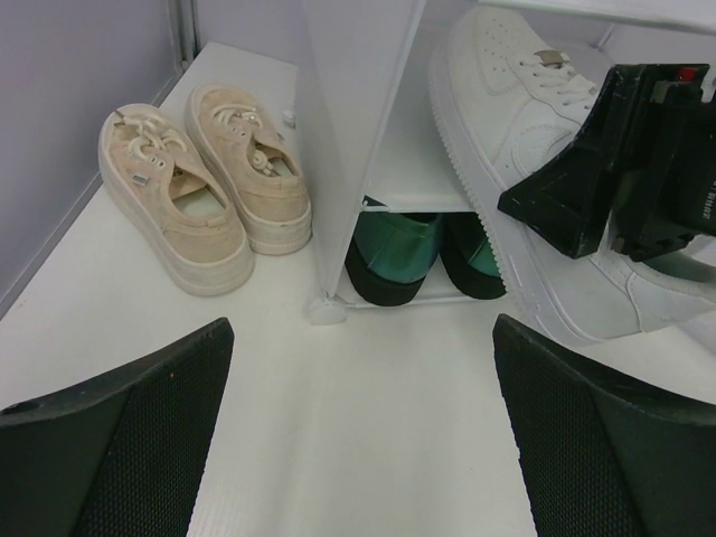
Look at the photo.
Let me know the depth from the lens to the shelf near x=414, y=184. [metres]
It's about 0.346 metres away.
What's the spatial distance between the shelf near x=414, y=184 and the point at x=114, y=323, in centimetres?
Roughly 29.1 centimetres.
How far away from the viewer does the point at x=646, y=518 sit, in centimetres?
7.0 centimetres or so.
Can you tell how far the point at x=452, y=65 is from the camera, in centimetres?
It's roughly 32.9 centimetres from the lens.
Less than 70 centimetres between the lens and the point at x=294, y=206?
Yes.
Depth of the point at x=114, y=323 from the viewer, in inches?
That's 15.3 inches.
